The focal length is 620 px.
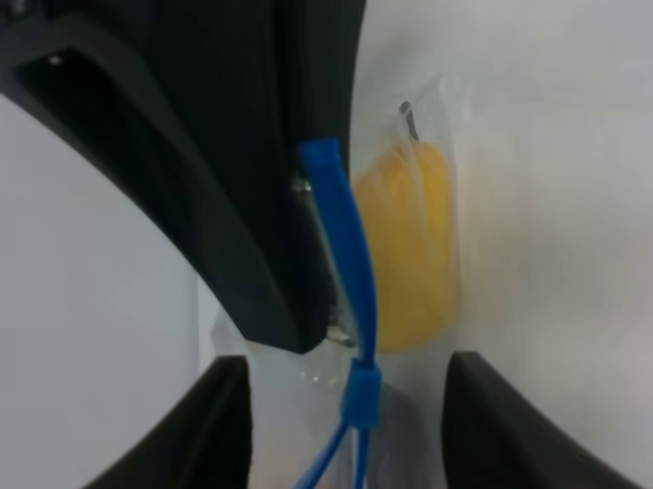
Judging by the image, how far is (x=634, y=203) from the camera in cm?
19.7

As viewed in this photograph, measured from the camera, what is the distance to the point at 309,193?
9.1 centimetres

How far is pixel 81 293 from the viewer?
1.369 ft

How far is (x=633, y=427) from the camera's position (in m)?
0.200

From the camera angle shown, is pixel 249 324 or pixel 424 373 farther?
pixel 424 373

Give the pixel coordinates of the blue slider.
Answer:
(361, 392)

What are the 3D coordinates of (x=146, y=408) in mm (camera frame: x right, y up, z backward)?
(-134, -116, -451)

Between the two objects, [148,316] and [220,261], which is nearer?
[220,261]

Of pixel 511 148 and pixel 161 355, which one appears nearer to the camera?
pixel 511 148

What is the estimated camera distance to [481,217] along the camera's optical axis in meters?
0.234

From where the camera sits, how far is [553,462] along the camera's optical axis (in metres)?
0.083

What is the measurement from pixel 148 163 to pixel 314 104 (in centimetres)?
3.2

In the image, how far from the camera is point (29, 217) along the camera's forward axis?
0.397 metres

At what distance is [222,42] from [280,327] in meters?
0.049

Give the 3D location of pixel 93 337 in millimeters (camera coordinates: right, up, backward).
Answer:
(-162, -61, -423)

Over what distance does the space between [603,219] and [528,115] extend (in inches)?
1.79

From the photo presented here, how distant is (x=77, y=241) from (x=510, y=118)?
12.04 inches

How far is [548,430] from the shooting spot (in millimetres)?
91
